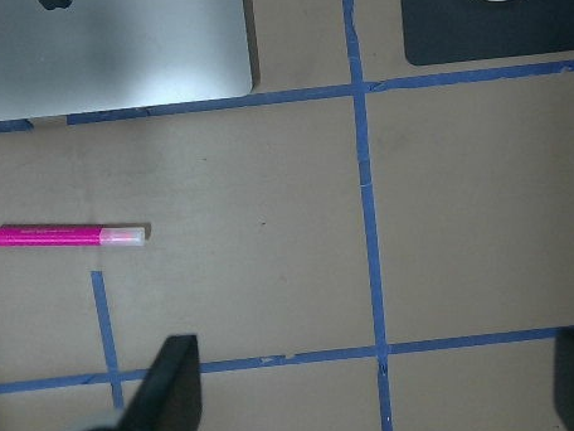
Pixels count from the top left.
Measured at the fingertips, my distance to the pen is 422 mm.
